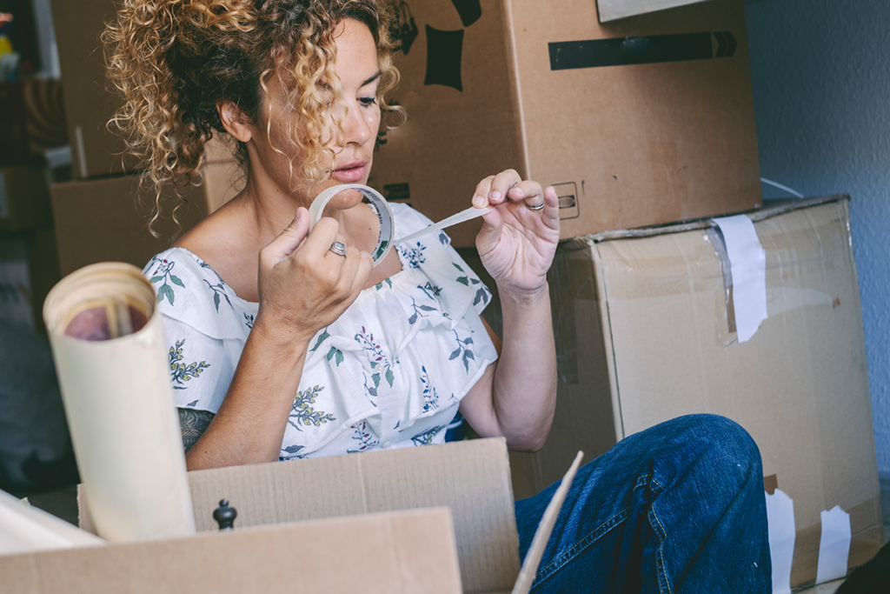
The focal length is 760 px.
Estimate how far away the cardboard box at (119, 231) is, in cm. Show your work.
Edges: (54, 227), (207, 210)
Physical span ~ 28.6 cm
Span in pixels = sqrt((207 - 54)**2 + (227 - 210)**2) = 154 px
Depth = focal length * physical span / span in pixels = 760 * 28.6 / 154 = 141.1 cm
